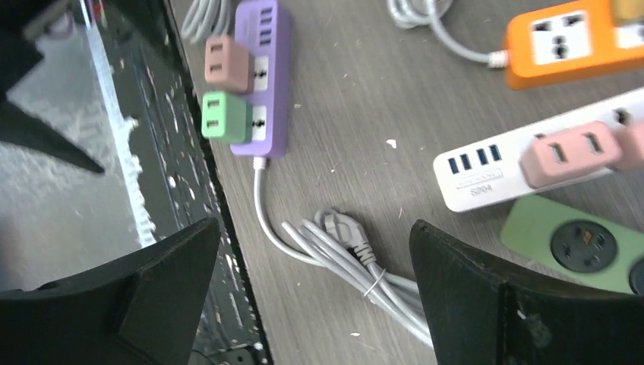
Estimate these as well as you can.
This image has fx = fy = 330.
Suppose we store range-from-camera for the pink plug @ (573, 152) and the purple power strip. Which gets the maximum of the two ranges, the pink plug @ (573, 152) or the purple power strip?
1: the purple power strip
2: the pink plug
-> 1
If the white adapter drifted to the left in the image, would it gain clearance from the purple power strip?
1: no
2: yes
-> 1
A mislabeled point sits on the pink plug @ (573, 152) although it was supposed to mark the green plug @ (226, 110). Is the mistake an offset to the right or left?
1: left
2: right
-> 2
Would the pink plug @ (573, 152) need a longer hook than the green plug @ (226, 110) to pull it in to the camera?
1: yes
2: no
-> 2
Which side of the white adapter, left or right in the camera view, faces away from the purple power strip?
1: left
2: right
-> 2
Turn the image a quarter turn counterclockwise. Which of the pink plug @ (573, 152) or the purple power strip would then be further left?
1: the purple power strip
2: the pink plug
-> 1
